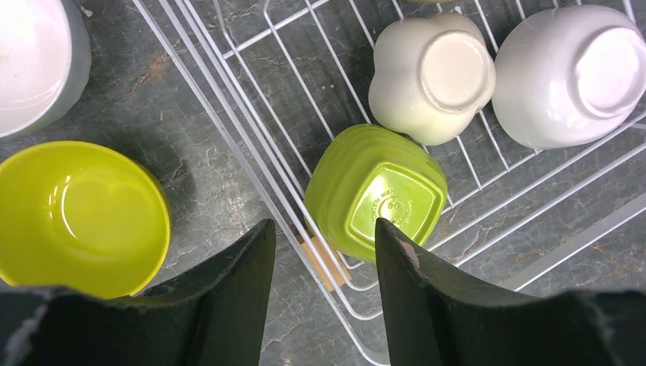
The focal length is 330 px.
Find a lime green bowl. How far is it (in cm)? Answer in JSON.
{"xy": [378, 177], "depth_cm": 21.0}
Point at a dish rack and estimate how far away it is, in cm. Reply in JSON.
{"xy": [216, 38], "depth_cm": 25.0}
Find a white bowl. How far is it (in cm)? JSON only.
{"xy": [46, 57], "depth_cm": 22.8}
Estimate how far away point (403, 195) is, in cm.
21.8
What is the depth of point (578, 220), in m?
0.330
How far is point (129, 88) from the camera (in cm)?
24.7
